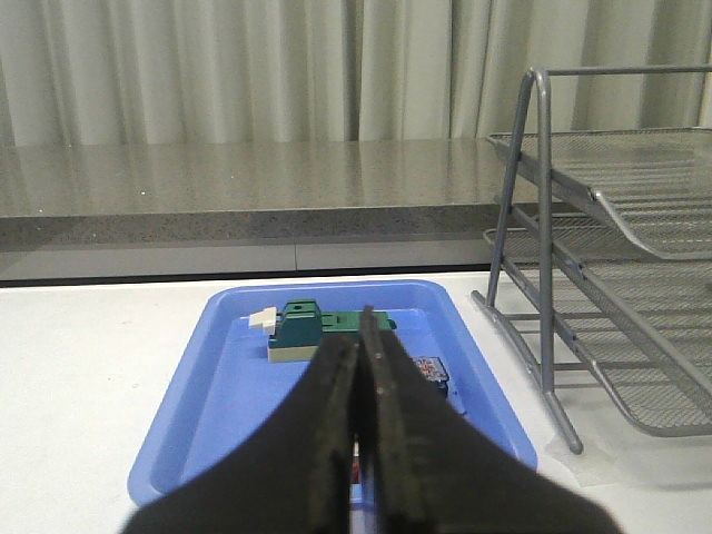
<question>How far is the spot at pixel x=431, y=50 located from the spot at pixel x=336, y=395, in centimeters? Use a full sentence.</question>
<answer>From the spot at pixel x=431, y=50 to the spot at pixel x=336, y=395 it is 114.8 cm.</answer>
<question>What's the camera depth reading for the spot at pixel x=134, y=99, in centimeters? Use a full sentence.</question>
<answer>The camera sees the spot at pixel x=134, y=99 at a depth of 121.5 cm.</answer>
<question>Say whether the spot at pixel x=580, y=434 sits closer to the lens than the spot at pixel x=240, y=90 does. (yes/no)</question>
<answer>yes</answer>
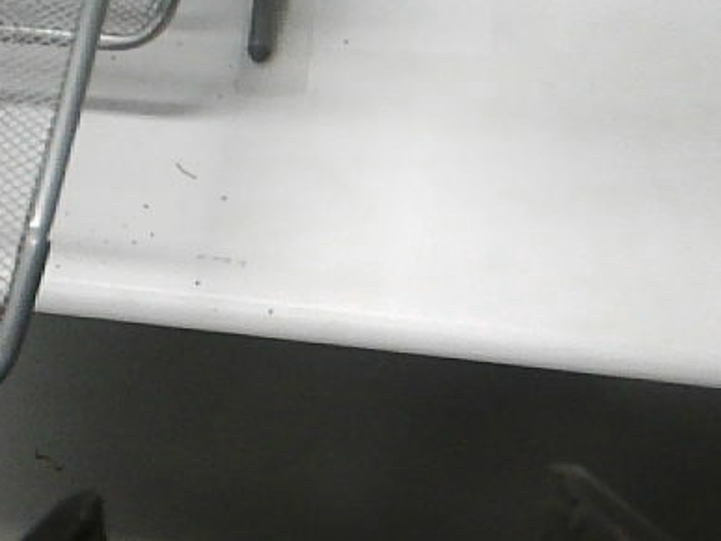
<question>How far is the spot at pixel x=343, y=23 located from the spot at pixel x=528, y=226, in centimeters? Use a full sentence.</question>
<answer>From the spot at pixel x=343, y=23 to the spot at pixel x=528, y=226 it is 12.1 cm.</answer>
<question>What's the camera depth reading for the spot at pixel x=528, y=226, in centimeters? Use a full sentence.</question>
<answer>The camera sees the spot at pixel x=528, y=226 at a depth of 36.1 cm.</answer>
